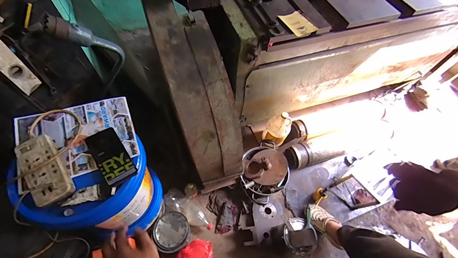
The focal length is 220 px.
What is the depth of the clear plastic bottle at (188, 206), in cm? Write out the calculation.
Edge pixels: (164, 194), (212, 228)
Actual size: about 32.5 cm
Apparent size = sqrt((212 - 164)^2 + (228 - 194)^2) = 59 px
Distance = focal length * actual size / apparent size = 220 * 32.5 / 59 = 121.2 cm
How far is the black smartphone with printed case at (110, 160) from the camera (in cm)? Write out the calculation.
Edge pixels: (96, 132), (124, 181)
Actual size: about 14.9 cm
Apparent size = sqrt((124 - 96)^2 + (181 - 132)^2) = 56 px
Distance = focal length * actual size / apparent size = 220 * 14.9 / 56 = 58.5 cm
